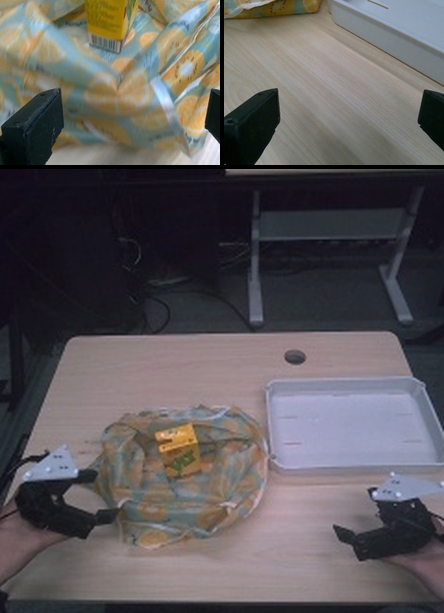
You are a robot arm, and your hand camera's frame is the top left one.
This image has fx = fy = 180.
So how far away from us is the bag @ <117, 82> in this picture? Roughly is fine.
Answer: The bag @ <117, 82> sits about 12 centimetres away.
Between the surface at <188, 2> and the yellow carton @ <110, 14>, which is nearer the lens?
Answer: The yellow carton @ <110, 14> is nearer the lens.
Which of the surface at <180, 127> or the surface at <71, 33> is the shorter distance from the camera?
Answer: The surface at <180, 127> is closer.
